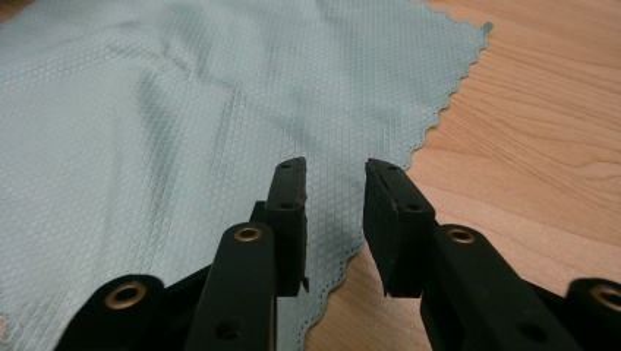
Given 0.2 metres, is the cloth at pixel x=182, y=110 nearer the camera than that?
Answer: yes
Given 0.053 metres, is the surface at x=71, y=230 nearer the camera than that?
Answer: no
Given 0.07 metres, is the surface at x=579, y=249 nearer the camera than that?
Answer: no
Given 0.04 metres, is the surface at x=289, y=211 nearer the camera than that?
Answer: no
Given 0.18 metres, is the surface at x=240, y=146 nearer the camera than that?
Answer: yes
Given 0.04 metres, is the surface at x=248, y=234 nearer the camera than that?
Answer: no
